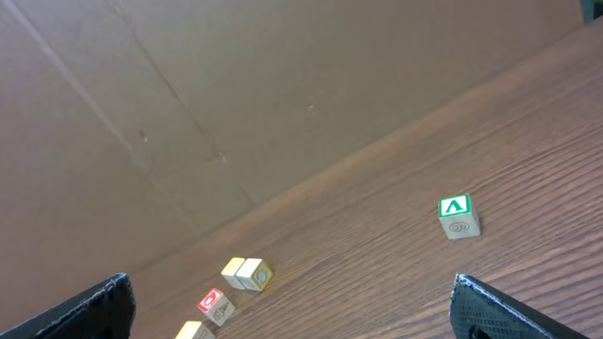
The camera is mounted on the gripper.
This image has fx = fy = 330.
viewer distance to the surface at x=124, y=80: 56 cm.
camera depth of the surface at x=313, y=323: 33 cm.
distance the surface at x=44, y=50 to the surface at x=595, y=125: 79 cm.
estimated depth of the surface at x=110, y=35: 53 cm.
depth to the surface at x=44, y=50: 54 cm.
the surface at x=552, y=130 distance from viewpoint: 39 cm.
